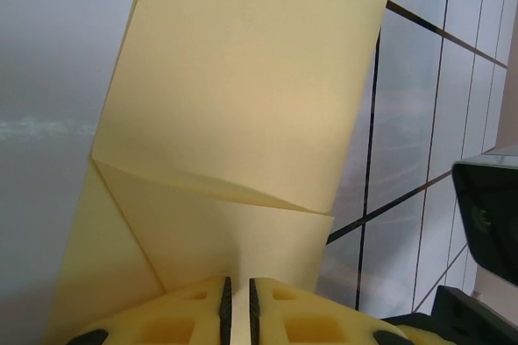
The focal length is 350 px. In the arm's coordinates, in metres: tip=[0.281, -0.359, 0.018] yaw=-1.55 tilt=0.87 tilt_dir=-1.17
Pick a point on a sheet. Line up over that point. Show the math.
Sheet: pixel (246, 86)
Going straight down, the gripper lands at: (225, 285)
Gap right in the picture ≈ 0.010 m
Gap up in the picture ≈ 0.056 m
Picture right, in the arm's axes = (cos(yaw), sin(yaw)) = (cos(-1.55), sin(-1.55)) = (0.021, -1.000)
Picture up, in the arm's axes = (-sin(yaw), cos(yaw)) = (1.000, 0.021)
Move = gap right × picture right + gap up × picture up = 0.010 × (0.021, -1.000) + 0.056 × (1.000, 0.021) = (0.056, -0.009) m
Goal = tip + move = (0.281, -0.359) + (0.056, -0.009) = (0.337, -0.368) m
Distance to move = √(0.056² + (-0.009)²) = 0.057 m
Lined up already (within 0.02 m)? 0.057 ≥ 0.02, so no
